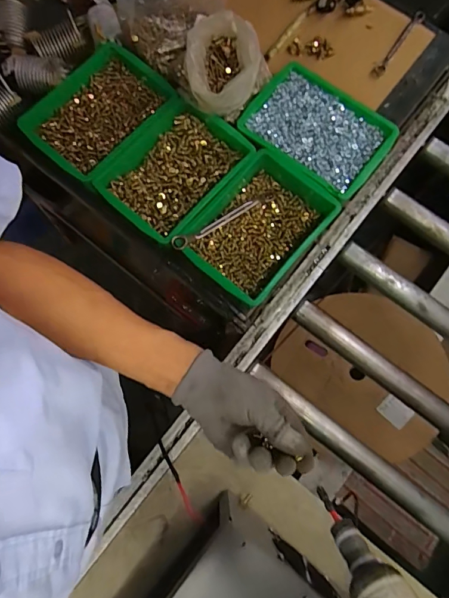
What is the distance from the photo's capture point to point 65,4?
855 mm

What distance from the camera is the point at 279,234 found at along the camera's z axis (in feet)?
2.449

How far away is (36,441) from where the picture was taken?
0.944ft

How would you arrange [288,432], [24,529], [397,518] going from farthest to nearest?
[397,518] > [288,432] > [24,529]

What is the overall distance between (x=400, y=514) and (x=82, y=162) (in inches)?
42.60

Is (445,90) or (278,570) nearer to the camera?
(278,570)

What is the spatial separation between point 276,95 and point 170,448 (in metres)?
0.664

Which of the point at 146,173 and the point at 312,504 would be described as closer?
the point at 312,504

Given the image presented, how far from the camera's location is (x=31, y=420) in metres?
0.282

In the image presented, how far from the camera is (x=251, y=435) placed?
420mm

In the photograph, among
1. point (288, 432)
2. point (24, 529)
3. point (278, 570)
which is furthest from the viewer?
point (278, 570)

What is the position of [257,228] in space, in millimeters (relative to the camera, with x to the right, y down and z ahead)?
(60, -130, 747)

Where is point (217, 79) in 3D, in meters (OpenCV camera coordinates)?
(-0.012, -0.397, 0.736)

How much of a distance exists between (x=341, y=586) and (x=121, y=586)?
337mm

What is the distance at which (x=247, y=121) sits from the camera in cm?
74.7

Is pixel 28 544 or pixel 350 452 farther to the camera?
pixel 350 452

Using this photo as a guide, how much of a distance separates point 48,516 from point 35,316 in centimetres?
16.7

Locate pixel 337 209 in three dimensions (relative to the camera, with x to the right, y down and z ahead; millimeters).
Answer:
(195, -154, 700)

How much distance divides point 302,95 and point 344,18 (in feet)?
0.863

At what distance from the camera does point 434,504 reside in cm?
68.6

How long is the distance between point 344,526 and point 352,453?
0.425m

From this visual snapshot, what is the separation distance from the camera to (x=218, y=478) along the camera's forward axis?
0.670 meters

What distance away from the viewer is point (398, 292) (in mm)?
776
